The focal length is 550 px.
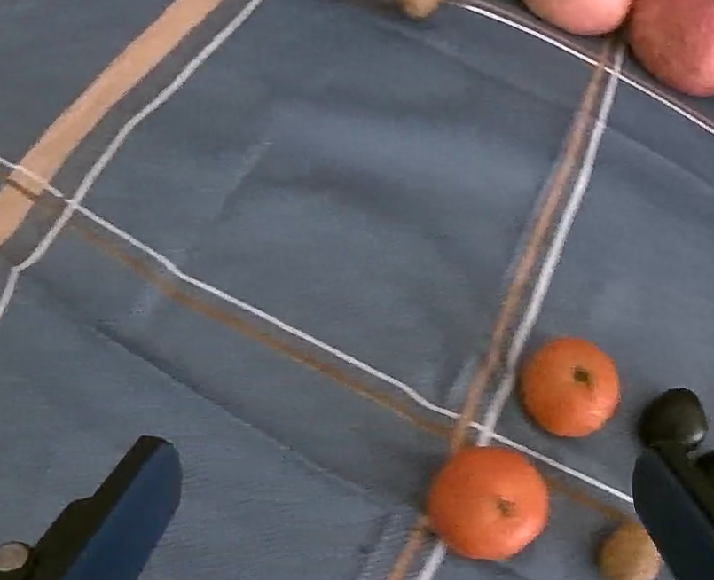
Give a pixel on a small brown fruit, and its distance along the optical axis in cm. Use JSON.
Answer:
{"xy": [629, 555], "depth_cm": 16.0}

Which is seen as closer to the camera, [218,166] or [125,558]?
[125,558]

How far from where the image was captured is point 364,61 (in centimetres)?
25.6

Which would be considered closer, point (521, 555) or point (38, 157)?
point (521, 555)

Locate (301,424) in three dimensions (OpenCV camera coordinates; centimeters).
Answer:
(-2.0, 4.8, 18.9)

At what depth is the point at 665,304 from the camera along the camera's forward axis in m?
0.216

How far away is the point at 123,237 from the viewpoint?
212mm

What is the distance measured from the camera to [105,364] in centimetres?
19.2

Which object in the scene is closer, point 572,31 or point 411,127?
point 411,127

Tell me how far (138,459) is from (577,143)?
0.779ft

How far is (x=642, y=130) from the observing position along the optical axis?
0.832 ft

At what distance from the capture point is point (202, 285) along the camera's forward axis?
20.6cm

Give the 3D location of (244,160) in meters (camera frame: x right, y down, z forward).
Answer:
(-0.050, -0.056, 0.230)

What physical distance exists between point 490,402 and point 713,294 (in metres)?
0.127

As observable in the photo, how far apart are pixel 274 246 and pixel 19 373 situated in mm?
118

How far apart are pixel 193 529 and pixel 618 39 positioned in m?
0.343

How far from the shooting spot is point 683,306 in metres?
0.216

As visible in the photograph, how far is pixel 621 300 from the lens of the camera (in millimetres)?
215
